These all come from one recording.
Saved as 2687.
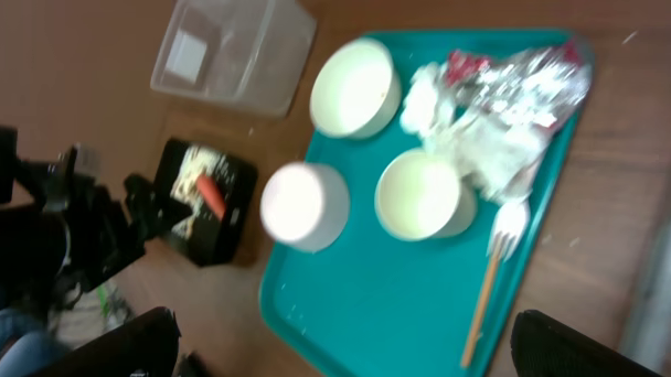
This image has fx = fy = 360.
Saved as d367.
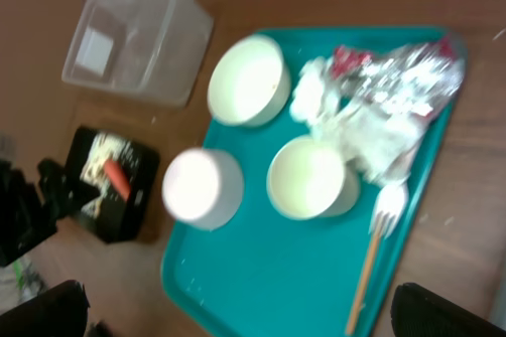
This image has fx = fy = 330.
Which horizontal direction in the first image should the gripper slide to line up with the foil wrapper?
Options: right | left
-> right
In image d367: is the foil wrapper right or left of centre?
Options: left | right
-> right
